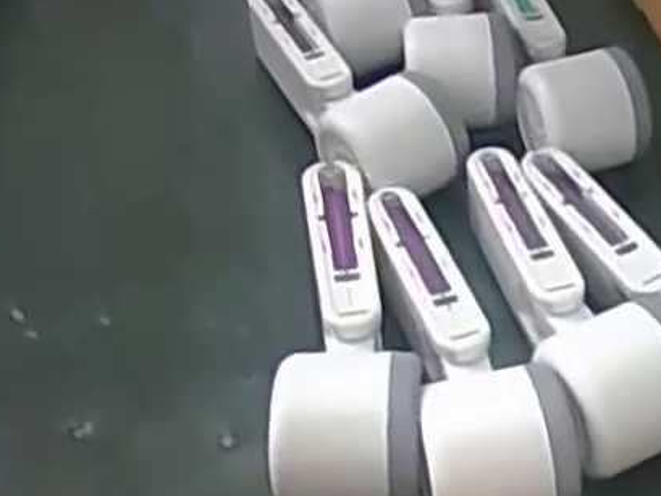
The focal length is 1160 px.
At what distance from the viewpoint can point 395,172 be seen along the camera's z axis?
1.790 feet

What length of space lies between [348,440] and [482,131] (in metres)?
0.216

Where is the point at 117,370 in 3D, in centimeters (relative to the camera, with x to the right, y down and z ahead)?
(-9.0, 5.2, 52.7)

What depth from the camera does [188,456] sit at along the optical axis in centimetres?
48.7

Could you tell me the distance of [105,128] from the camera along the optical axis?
623 mm

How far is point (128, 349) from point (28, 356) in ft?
0.138

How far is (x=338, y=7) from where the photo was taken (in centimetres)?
61.9

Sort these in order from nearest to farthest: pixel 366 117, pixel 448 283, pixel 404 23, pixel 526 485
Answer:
pixel 526 485 → pixel 448 283 → pixel 366 117 → pixel 404 23

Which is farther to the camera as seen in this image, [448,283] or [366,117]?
[366,117]

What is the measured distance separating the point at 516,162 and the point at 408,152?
1.99 inches

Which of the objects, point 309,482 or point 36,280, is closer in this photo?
point 309,482

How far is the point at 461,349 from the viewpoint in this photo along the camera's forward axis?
0.459 metres

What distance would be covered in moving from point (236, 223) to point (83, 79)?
14.8cm

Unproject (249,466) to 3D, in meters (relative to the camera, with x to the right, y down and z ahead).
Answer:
(-0.030, 0.086, 0.479)

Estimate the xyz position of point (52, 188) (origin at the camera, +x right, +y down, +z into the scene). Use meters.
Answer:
(-0.134, -0.030, 0.599)

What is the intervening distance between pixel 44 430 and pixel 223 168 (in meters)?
0.156

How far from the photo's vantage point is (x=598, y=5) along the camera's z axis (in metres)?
0.659

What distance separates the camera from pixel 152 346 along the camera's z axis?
1.741 feet

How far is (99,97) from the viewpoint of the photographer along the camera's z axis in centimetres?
64.0

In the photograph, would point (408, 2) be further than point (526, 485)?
Yes

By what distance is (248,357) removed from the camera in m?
0.512

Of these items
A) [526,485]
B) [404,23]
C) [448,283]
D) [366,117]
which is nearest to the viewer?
[526,485]

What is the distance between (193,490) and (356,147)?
167 millimetres
